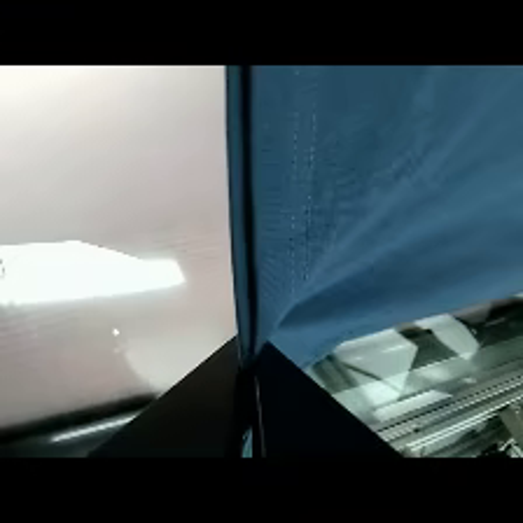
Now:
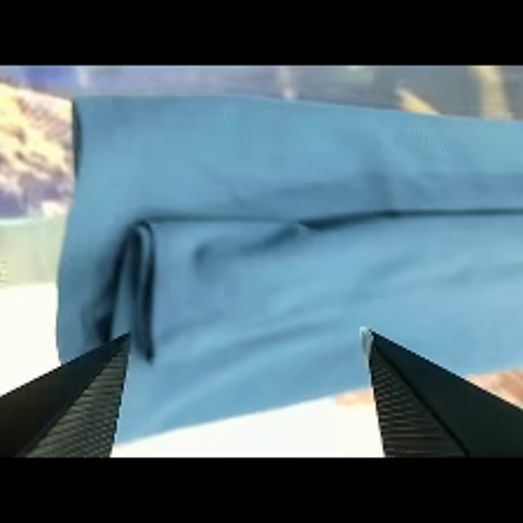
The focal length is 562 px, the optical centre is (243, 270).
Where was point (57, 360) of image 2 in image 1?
out of view
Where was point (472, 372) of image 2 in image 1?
out of view
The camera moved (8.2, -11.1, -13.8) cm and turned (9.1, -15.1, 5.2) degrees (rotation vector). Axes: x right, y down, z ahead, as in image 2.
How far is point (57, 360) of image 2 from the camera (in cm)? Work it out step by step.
Match in image 1: out of view, so can't triangulate
Estimated depth ~ 27.1 cm
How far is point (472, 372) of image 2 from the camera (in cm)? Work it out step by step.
Match in image 1: out of view, so can't triangulate
Estimated depth ~ 39.1 cm
